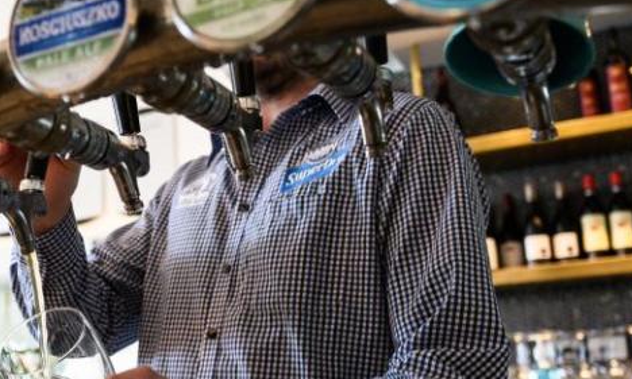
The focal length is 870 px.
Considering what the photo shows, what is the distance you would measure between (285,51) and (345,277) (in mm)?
570

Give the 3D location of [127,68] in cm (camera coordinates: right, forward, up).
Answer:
(-9, 43, 6)

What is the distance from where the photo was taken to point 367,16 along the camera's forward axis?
0.39m

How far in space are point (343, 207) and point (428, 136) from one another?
12cm

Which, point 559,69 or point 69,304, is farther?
point 69,304

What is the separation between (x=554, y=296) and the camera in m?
3.28

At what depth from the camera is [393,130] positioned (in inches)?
37.9

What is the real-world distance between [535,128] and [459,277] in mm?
385

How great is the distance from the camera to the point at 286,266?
97 cm

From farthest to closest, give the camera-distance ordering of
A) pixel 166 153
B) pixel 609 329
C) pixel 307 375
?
1. pixel 166 153
2. pixel 609 329
3. pixel 307 375

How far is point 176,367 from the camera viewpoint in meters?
1.06

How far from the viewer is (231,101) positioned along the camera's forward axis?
51 cm

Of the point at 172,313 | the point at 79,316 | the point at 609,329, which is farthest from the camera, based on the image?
the point at 609,329

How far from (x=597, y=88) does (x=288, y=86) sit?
228 cm

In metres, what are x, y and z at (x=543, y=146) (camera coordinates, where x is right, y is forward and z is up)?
(0.79, 3.03, 0.15)

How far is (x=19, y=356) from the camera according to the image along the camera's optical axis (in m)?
0.75

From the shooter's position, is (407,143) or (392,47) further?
(392,47)

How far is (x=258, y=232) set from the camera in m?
1.03

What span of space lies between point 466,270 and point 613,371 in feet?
6.90

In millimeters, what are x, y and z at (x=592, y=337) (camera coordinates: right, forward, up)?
(944, 3002, -507)

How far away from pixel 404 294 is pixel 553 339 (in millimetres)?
2253

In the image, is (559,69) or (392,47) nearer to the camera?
(559,69)

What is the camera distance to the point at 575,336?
9.88ft
